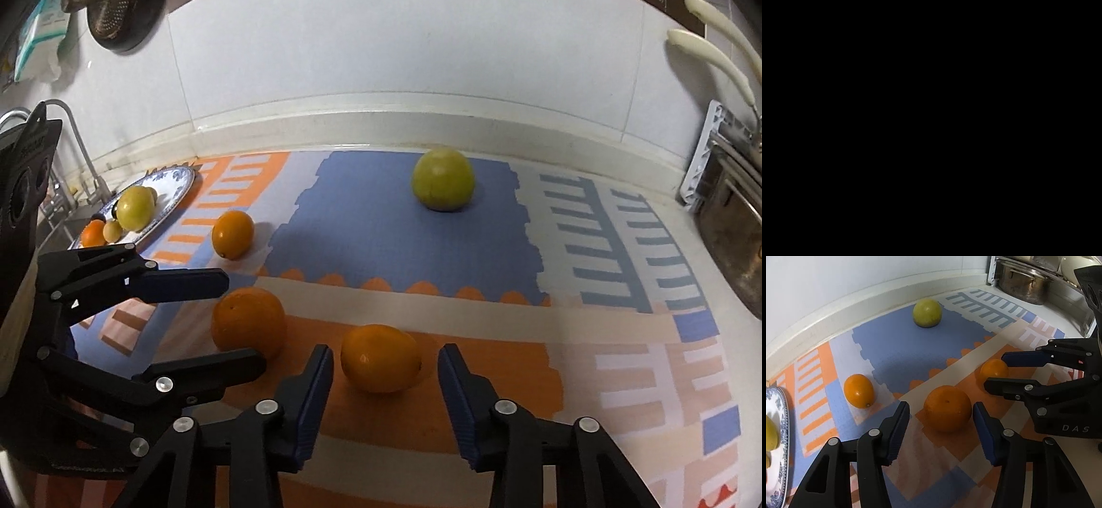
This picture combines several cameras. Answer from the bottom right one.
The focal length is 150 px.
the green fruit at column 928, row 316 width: 4.8 cm
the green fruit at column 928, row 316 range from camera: 21.6 cm
